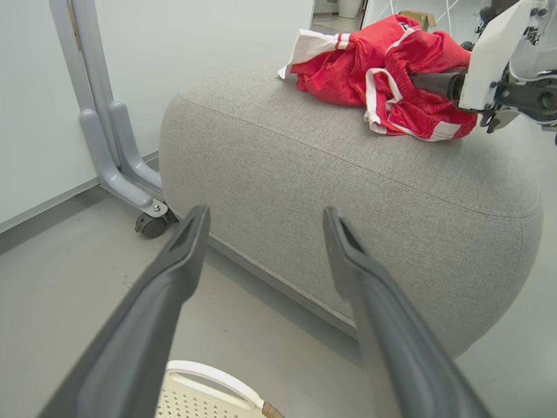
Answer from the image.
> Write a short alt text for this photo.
Robot gripper facing a padded seat with crumpled clothing on top
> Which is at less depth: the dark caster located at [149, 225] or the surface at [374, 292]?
The surface at [374, 292].
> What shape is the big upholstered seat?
It is a long, rounded block with soft, curved edges.
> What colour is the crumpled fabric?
Red with white trim
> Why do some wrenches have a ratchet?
A ratchet lets you keep turning a fastener without lifting the wrench off and repositioning it each time.
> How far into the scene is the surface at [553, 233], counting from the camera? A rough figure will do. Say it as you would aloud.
Eighty-five centimetres.
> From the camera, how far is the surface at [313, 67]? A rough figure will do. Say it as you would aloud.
Forty centimetres.
